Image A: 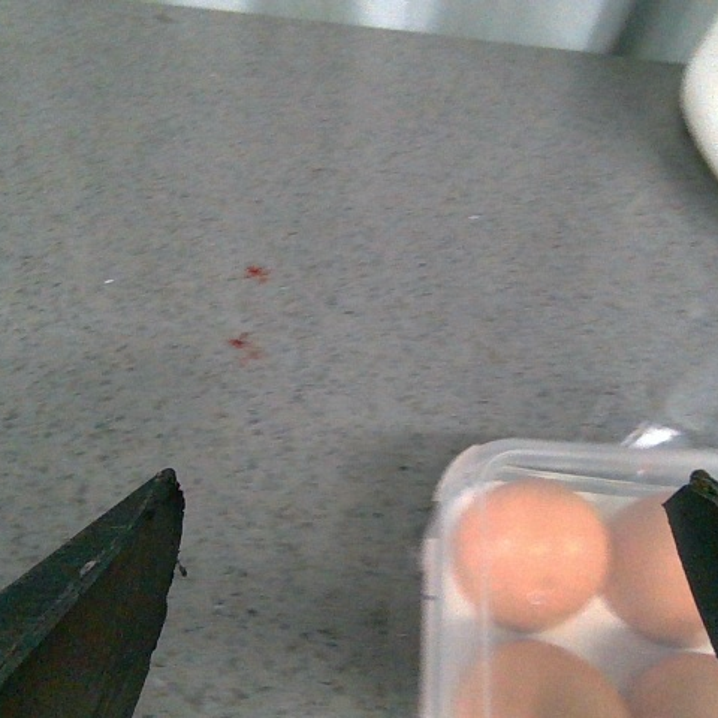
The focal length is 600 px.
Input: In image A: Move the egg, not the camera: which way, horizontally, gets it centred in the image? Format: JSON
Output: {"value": "left"}
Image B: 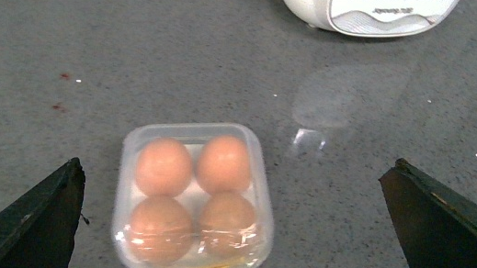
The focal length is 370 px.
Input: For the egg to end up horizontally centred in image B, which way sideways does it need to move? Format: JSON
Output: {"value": "right"}
